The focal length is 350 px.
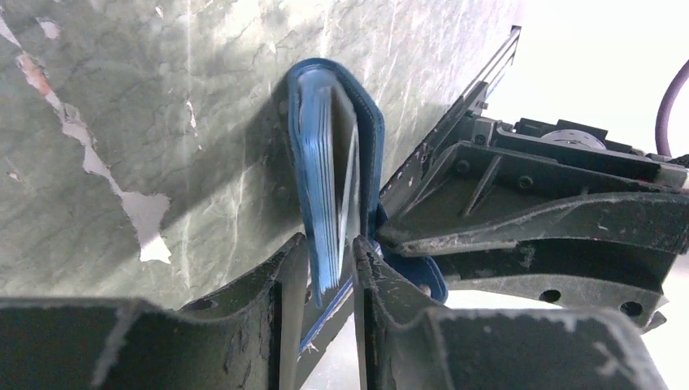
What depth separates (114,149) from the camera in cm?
11.3

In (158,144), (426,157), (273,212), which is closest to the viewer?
(158,144)

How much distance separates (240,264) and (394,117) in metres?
0.17

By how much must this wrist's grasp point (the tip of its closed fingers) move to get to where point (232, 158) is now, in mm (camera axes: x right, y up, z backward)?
(-44, 35, -9)

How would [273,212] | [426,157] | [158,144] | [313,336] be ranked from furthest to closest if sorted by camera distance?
[426,157]
[313,336]
[273,212]
[158,144]

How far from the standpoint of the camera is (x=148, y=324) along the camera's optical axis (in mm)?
35

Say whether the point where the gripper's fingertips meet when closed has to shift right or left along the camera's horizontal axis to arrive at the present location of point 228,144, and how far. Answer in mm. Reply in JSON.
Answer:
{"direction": "left", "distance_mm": 44}

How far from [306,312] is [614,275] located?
0.668 feet

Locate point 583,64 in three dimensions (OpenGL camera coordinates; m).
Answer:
(0.408, 0.225, -0.589)

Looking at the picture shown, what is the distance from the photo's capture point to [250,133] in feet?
0.53

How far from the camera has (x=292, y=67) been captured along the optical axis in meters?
0.17

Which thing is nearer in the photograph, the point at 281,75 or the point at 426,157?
the point at 281,75

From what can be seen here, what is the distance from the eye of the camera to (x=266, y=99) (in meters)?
0.16

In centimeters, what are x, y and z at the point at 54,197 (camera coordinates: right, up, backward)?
(-8.6, 0.0, -10.4)

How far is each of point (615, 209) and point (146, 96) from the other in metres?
0.18

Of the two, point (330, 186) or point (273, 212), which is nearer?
point (330, 186)

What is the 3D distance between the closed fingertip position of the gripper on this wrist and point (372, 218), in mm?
24

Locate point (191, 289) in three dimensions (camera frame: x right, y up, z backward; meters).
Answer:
(-0.072, -0.044, -0.166)

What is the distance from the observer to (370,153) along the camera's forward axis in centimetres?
15.0

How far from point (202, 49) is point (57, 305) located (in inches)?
4.51

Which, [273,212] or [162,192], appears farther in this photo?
[273,212]

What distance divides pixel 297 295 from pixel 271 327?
0.04 meters

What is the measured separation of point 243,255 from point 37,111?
0.375ft

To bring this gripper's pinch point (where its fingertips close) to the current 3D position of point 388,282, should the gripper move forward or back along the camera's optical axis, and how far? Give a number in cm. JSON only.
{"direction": "back", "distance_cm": 5.8}

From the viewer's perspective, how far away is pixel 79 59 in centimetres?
9.7

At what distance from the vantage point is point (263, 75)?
0.509 ft

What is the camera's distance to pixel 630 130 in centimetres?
60.8
